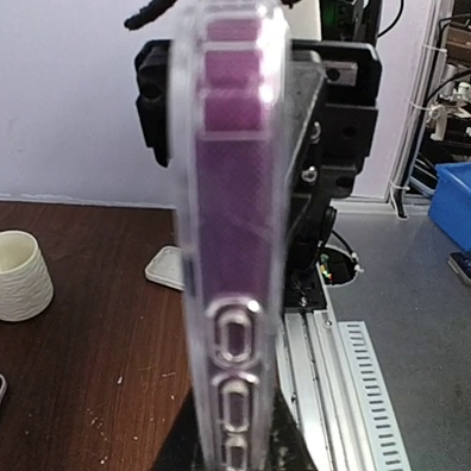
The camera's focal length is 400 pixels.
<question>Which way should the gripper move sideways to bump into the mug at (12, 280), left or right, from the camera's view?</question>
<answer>left</answer>
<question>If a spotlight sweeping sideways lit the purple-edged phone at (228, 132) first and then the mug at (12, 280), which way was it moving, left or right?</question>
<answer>left</answer>
